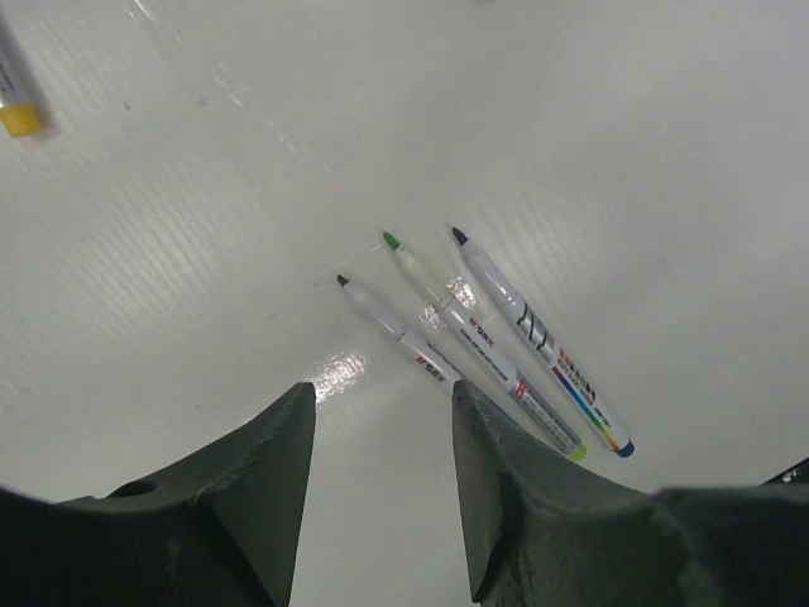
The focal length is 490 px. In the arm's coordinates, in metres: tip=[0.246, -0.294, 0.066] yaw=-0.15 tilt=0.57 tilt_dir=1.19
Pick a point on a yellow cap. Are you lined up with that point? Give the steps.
Yellow cap: pixel (20, 120)
Going straight down, the gripper lands at: (370, 337)
Gap right in the image ≈ -0.107 m
Gap up in the image ≈ 0.078 m
Image right, in the arm's axes = (cos(yaw), sin(yaw)) = (cos(-0.15), sin(-0.15)) = (0.989, -0.149)
Image up, in the arm's axes = (-sin(yaw), cos(yaw)) = (0.149, 0.989)
Move = gap right × image right + gap up × image up = -0.107 × (0.989, -0.149) + 0.078 × (0.149, 0.989) = (-0.094, 0.093) m
Goal = tip + move = (0.246, -0.294) + (-0.094, 0.093) = (0.152, -0.201) m
Length of the move = √((-0.094)² + 0.093²) = 0.132 m
Lined up (within 0.02 m)? 0.132 ≥ 0.02, so no
